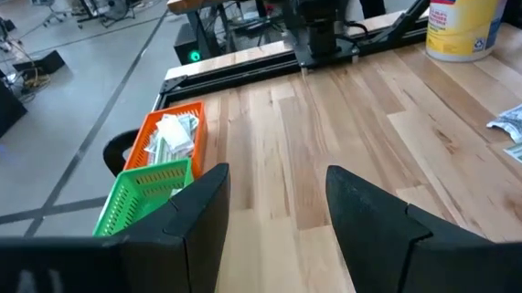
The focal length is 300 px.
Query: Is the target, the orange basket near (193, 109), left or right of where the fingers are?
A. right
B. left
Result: B.
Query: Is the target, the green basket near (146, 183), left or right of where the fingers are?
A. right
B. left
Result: B.
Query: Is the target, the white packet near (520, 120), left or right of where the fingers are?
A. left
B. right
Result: B.
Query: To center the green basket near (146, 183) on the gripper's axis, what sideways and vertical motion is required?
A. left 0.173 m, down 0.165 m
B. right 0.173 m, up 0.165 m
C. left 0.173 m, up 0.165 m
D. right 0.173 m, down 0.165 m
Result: A.
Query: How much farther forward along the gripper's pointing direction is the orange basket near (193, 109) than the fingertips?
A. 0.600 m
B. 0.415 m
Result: B.
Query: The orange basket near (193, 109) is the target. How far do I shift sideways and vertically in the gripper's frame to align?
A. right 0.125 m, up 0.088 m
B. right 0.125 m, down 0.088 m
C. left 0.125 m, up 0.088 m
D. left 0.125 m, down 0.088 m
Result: D.
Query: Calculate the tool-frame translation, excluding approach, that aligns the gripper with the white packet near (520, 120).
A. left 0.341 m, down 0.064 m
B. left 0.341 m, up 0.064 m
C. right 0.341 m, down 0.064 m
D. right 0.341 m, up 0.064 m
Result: C.
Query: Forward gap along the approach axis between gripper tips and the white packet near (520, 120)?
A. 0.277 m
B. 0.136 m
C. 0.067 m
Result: A.
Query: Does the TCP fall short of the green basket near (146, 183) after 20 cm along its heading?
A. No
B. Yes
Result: B.
